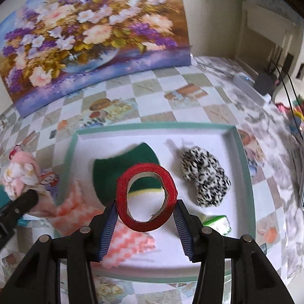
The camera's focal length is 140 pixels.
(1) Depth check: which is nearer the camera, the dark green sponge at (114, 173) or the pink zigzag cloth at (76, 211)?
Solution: the pink zigzag cloth
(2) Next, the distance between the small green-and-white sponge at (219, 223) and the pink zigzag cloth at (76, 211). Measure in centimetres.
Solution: 18.4 centimetres
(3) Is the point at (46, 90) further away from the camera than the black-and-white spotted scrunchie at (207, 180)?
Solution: yes
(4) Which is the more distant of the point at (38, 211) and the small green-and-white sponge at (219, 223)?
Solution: the small green-and-white sponge at (219, 223)
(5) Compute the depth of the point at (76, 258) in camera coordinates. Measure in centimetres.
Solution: 4.6 centimetres
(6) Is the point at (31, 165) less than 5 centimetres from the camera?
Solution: no
